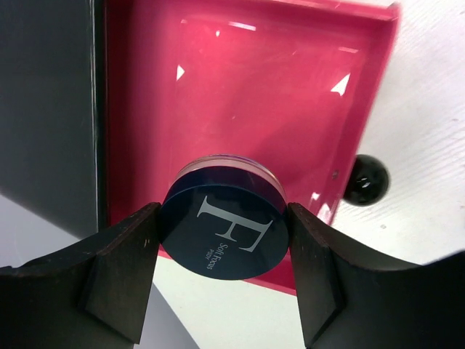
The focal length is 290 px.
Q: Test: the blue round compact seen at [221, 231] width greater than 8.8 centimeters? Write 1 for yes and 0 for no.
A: 0
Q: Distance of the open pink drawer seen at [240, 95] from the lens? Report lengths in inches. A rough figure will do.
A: Around 10 inches.
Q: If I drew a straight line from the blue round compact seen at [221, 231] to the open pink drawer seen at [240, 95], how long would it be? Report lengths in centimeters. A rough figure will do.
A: Around 16 centimeters.
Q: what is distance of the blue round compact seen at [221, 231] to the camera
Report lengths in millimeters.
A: Around 131 millimeters.
